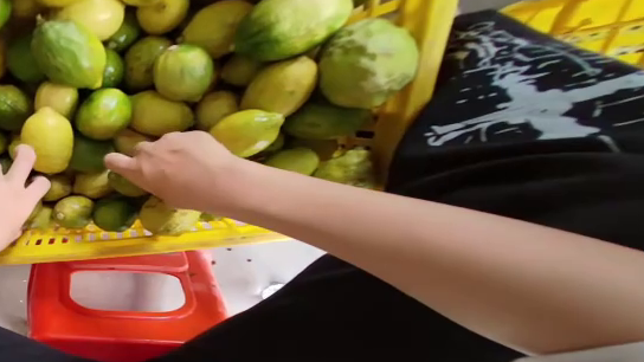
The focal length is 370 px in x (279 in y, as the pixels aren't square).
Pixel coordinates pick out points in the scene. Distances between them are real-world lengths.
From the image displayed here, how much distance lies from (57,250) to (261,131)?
0.230m

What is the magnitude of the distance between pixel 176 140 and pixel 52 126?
0.114m

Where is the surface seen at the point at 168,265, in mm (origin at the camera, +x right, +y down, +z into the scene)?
(-172, 151, 557)

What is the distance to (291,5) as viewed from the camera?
0.347 metres

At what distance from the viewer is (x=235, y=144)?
365 mm

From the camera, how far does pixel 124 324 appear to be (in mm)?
397

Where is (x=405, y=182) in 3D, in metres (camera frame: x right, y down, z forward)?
(0.054, 0.004, 0.371)

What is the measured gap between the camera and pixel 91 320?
0.381 meters

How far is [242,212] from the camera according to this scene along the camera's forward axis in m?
0.258

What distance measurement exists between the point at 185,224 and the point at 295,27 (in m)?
0.205

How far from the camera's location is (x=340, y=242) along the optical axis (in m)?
0.247

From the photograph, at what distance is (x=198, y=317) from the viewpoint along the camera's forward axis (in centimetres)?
45.7

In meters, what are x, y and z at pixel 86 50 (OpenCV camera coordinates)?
(-0.154, -0.146, 0.290)

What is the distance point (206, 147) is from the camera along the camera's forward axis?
288mm

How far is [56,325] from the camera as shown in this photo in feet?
1.139
